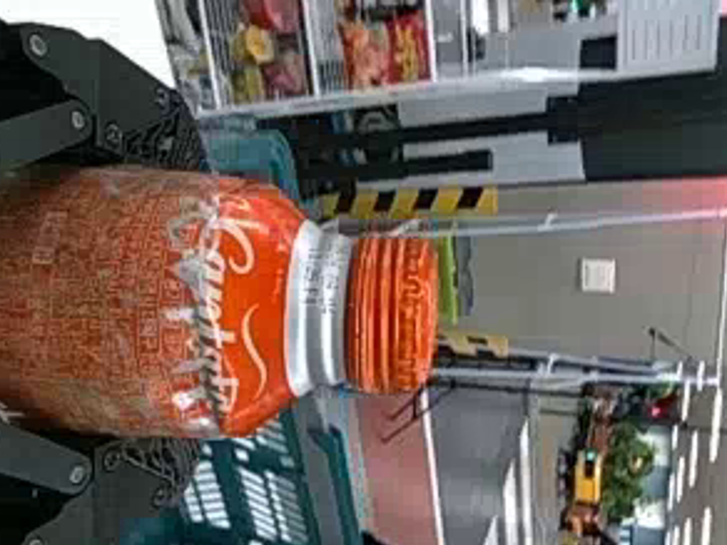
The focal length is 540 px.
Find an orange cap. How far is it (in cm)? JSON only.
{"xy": [392, 314], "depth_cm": 13.5}
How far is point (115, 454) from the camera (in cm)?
14.2
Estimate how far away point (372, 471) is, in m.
2.959
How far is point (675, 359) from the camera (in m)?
2.029
